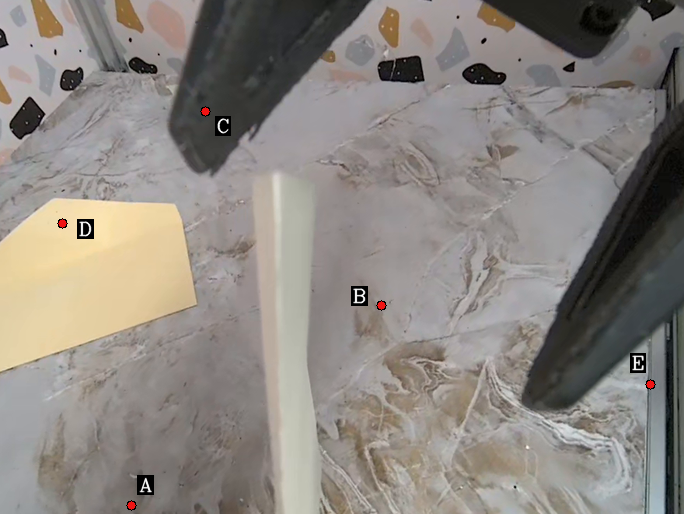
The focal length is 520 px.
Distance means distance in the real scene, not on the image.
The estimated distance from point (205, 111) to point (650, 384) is 36.1cm.
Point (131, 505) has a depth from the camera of 32.3cm.
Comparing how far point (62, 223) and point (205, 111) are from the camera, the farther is point (62, 223).
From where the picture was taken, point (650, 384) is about 35.0cm away.
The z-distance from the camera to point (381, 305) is 41.9cm.
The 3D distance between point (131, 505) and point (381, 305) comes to 23.0cm.
